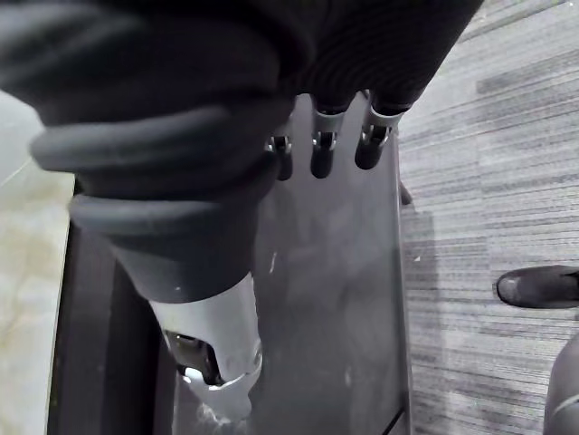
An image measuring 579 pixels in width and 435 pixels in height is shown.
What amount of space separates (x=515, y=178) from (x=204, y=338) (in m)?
0.65

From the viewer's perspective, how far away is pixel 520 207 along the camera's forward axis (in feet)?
1.64

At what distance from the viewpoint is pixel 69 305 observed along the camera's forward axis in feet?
0.23

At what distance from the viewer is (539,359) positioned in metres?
0.45

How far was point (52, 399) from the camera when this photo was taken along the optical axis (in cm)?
6.6

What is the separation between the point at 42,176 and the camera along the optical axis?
0.07m

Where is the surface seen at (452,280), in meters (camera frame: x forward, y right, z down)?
(0.547, 0.339, 0.104)

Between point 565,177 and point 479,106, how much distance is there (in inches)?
8.20

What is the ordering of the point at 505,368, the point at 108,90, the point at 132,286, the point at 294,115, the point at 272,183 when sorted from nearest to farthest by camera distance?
the point at 108,90, the point at 272,183, the point at 132,286, the point at 294,115, the point at 505,368

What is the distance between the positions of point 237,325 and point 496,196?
2.062 feet

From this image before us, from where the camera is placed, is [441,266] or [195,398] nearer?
[195,398]

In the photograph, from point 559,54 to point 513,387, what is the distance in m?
0.61

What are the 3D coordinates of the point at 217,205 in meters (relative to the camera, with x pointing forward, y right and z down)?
(0.050, -0.012, -0.004)

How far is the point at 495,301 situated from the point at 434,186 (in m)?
0.25

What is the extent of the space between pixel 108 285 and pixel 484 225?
630 millimetres

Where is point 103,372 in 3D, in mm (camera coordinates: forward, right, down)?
(76, -50, 40)

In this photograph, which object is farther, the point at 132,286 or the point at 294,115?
the point at 294,115

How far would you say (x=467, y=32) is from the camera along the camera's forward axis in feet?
1.96

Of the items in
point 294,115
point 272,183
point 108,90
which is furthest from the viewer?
point 294,115

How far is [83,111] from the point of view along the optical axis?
4.0 cm

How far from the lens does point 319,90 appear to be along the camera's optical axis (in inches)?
2.91

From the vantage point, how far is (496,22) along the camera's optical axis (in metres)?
0.57

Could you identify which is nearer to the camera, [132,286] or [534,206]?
[132,286]
